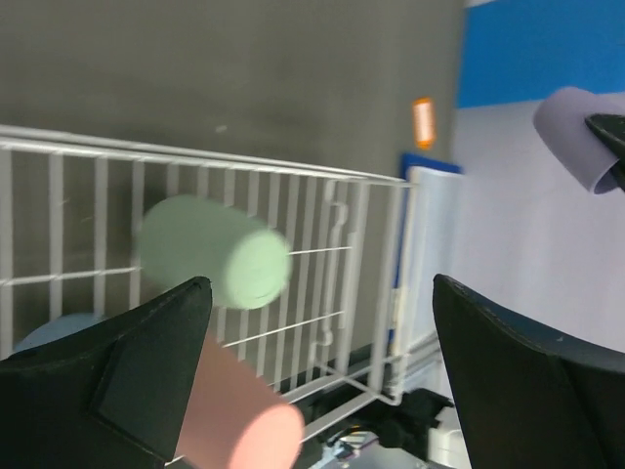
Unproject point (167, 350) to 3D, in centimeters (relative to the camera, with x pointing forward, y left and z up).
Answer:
(10.8, 4.3, -3.3)

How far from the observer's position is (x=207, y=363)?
0.902ft

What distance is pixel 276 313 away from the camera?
1.526 feet

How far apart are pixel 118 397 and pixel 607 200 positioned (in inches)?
29.94

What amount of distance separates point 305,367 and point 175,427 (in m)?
0.421

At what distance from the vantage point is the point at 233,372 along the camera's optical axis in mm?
267

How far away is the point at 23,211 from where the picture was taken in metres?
0.271

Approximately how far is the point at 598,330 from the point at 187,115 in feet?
2.365

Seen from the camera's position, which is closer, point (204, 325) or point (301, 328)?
point (204, 325)

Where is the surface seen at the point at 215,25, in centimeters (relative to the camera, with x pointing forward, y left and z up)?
(35.6, 9.6, 19.7)

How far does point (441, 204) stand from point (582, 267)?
26.0cm

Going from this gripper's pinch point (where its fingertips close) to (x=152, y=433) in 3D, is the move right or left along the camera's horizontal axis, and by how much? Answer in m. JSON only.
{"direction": "left", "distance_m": 0.044}

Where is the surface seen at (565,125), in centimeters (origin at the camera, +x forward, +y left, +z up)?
(37.9, -25.0, 11.0)

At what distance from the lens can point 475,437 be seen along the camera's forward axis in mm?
107

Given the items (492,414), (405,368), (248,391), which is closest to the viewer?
(492,414)

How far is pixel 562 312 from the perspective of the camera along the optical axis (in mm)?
678

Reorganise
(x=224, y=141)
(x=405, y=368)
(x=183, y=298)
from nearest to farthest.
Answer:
(x=183, y=298), (x=224, y=141), (x=405, y=368)

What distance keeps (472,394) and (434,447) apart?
17.89 inches

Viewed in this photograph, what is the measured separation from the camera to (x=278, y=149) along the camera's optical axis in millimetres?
433

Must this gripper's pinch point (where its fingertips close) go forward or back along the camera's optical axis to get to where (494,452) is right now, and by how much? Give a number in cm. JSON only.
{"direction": "back", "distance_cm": 5.5}

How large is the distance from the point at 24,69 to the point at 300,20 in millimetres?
279

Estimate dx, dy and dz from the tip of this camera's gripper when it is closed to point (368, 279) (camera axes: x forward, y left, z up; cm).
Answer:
(45.0, -7.9, -5.1)

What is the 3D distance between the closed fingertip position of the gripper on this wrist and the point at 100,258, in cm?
24.2

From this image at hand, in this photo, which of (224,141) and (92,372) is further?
(224,141)

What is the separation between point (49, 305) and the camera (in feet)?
0.952

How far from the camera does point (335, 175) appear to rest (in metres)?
0.425

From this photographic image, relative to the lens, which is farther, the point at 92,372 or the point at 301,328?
the point at 301,328
